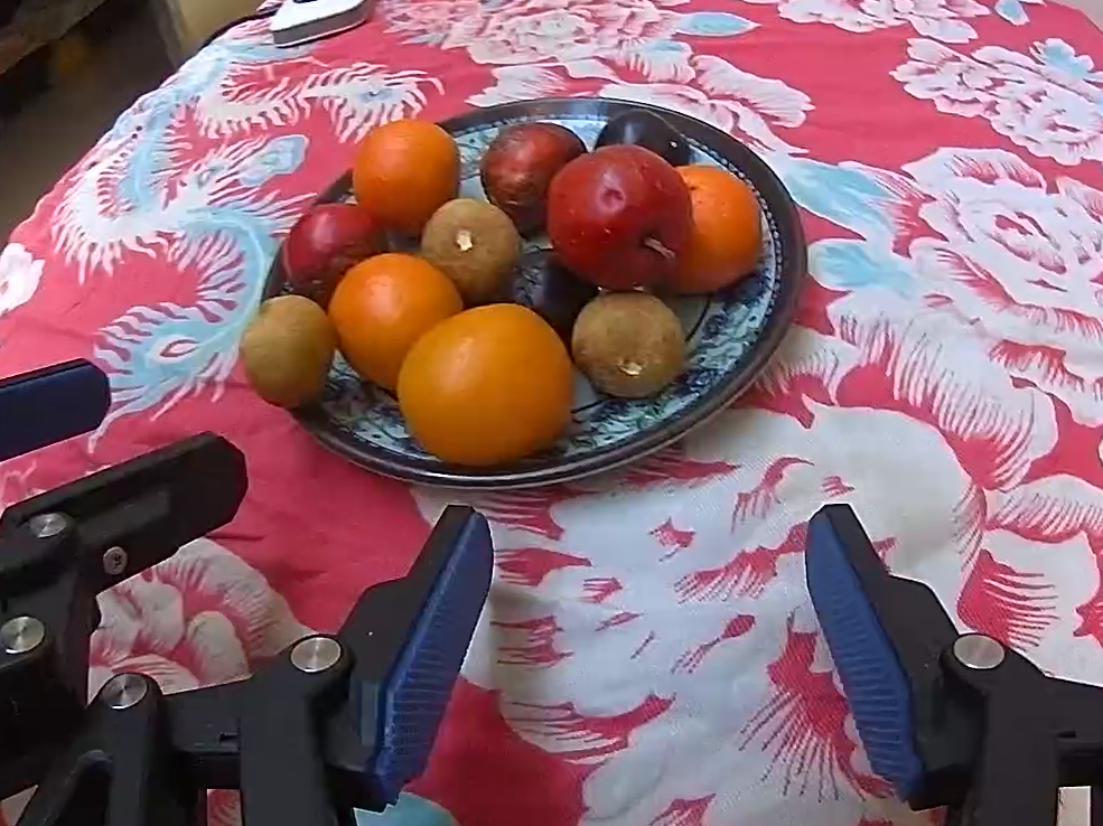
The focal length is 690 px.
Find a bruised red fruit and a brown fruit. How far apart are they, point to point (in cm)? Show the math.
Bruised red fruit: at (616, 213), depth ≈ 13.7 cm
Brown fruit: at (628, 344), depth ≈ 14.6 cm
Offset in the image plane ≈ 2.6 cm
Depth offset = 14.6 − 13.7 = 0.9 cm
Straight-line distance = √(offset in the image plane² + depth offset²) = √(2.6² + 0.9²) = 2.8 cm
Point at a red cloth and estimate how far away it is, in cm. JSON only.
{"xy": [1045, 369], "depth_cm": 16.3}
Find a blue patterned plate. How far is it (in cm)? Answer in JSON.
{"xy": [735, 329], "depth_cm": 16.6}
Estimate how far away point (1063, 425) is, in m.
0.150
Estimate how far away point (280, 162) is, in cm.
24.4
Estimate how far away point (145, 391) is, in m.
0.167
